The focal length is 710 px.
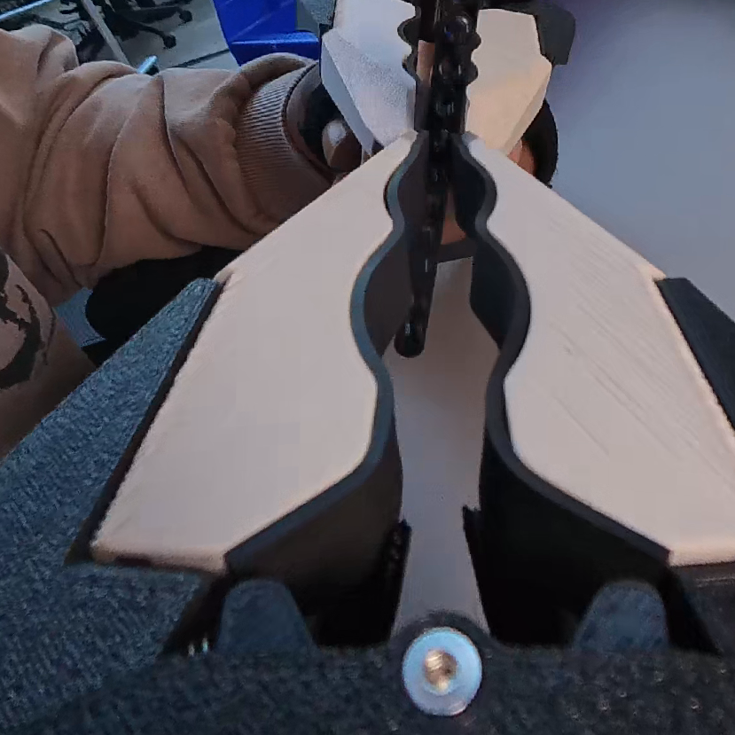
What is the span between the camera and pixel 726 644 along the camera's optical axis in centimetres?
6.0

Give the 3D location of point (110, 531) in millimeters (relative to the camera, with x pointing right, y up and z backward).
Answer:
(-23, -13, -73)

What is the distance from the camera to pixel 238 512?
7.3 centimetres

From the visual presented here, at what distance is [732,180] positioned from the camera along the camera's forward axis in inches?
11.45

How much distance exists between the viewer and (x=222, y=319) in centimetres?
9.2

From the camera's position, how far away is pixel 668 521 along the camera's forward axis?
0.068 metres

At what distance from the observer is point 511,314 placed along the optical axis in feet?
0.323

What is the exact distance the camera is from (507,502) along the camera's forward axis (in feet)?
0.254

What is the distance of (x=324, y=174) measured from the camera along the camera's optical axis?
32.7cm

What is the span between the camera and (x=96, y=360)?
1.390 ft

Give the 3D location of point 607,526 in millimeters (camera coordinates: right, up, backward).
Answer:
(22, -14, -68)
